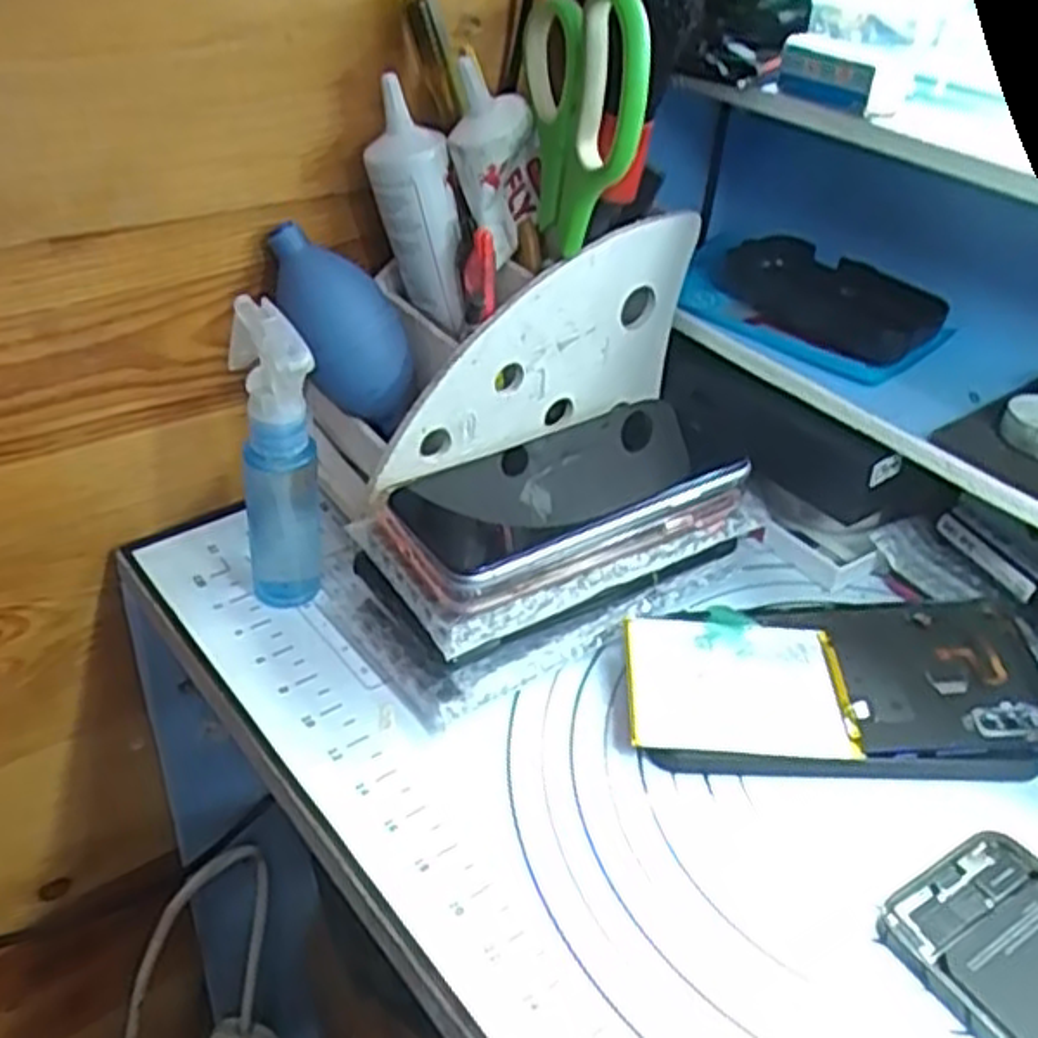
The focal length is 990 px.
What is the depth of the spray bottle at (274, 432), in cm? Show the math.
Endpoints: (266, 297), (282, 608)
Physical size ≈ 13.0 cm
Size in the image = √((282 - 266)² + (608 - 297)²) = 311 px
Distance = focal length · physical size / size in the image = 990 · 13.0 / 311 = 41.4 cm
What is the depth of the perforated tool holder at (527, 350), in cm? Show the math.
Endpoints: (374, 499), (698, 217)
Physical size ≈ 20.2 cm
Size in the image = √((698 - 374)² + (499 - 217)²) = 430 px
Distance = focal length · physical size / size in the image = 990 · 20.2 / 430 = 46.5 cm
